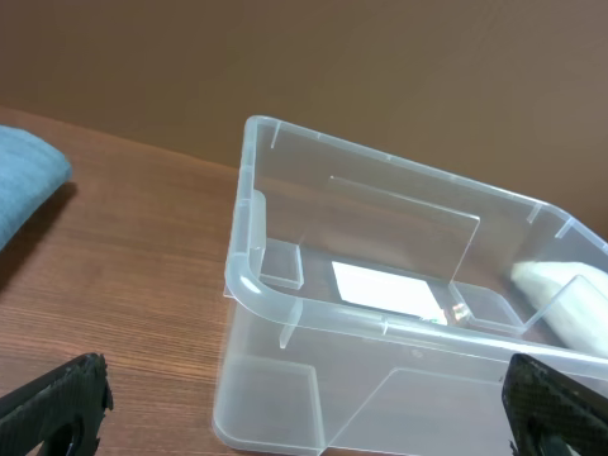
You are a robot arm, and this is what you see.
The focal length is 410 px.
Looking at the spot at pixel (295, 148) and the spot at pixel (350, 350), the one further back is the spot at pixel (295, 148).
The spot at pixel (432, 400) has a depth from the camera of nine inches.
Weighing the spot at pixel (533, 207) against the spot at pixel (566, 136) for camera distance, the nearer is the spot at pixel (533, 207).
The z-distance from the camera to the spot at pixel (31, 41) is twenty inches.
